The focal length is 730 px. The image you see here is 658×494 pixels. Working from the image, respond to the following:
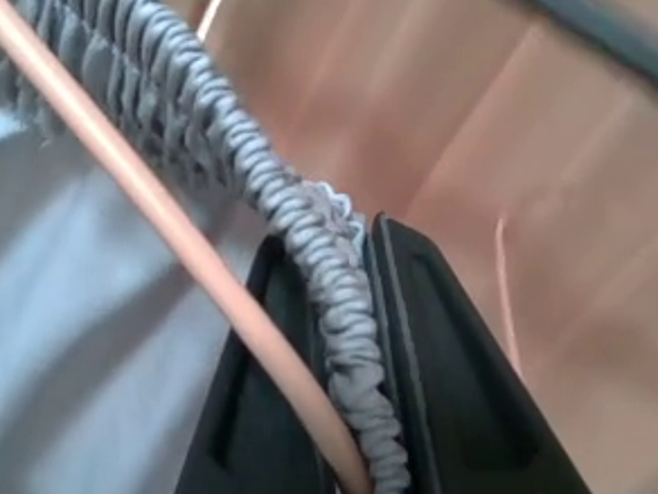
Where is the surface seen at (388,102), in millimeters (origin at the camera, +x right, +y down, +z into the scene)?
(50, -125, 649)

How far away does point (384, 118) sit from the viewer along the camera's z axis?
2.156ft

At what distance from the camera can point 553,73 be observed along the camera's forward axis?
600 mm

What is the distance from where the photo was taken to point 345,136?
2.219 ft

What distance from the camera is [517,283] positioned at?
27.90 inches

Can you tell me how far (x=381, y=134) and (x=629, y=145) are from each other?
205mm

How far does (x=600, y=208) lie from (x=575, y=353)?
6.19 inches

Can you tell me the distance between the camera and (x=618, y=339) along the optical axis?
0.704 meters

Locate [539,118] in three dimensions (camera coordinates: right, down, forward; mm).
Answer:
(172, -105, 623)

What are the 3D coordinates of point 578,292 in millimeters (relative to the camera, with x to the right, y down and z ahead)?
(229, 43, 694)

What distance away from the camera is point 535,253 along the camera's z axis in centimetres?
68.7

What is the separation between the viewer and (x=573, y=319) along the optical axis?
2.326 ft

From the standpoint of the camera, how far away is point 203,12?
65.7 cm

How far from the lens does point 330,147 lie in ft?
2.251
